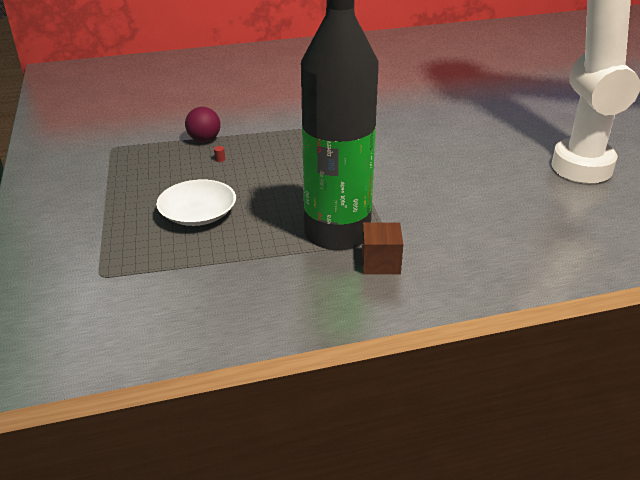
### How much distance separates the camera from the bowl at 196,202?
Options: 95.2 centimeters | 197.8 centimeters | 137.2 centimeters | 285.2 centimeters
95.2 centimeters

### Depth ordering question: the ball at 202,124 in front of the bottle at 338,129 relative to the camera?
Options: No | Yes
No

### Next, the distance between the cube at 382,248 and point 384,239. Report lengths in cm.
1.2 centimeters.

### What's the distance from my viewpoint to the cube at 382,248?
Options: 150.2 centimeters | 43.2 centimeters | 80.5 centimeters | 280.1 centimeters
80.5 centimeters

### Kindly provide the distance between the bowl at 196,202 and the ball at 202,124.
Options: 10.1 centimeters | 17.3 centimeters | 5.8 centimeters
17.3 centimeters

